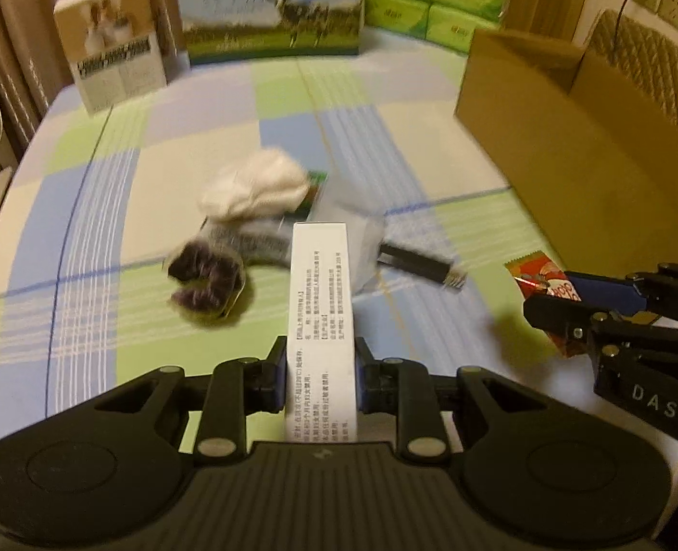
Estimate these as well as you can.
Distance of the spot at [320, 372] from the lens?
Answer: About 133 mm.
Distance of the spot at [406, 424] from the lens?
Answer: About 72 mm.
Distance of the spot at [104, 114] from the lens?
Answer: About 408 mm.
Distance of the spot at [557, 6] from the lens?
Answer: About 604 mm.
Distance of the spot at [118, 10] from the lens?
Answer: About 307 mm.
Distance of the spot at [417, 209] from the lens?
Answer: About 332 mm.
